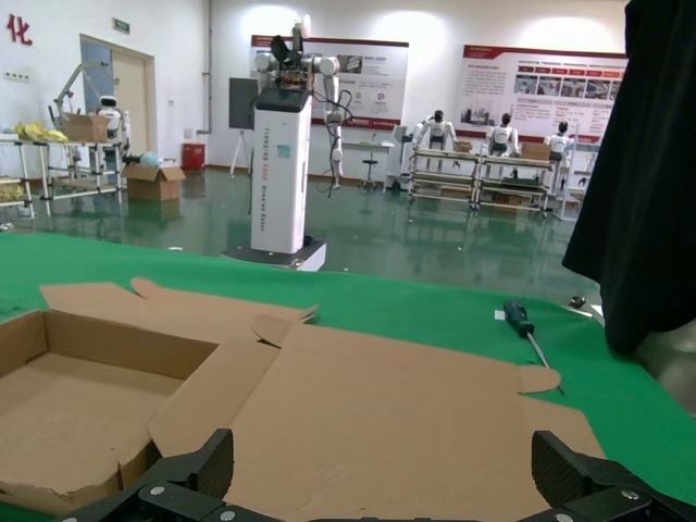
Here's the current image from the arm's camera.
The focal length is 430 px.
From the lens, the spot at pixel (200, 187) is about 5.99 m away.
In camera coordinates, the lid at (402, 425) has a depth of 0.37 m.
The camera sees the empty box at (65, 413) at a depth of 0.39 m.
Measured point to point, the lid at (402, 425) and the empty box at (65, 413) are 0.31 m apart.
Comparing the spot at pixel (616, 24) with the spot at pixel (176, 158), the object at greater depth is the spot at pixel (176, 158).
Taking depth into account, the black-handled screwdriver at (522, 327) and the spot at pixel (186, 146) are 6.97 m apart.
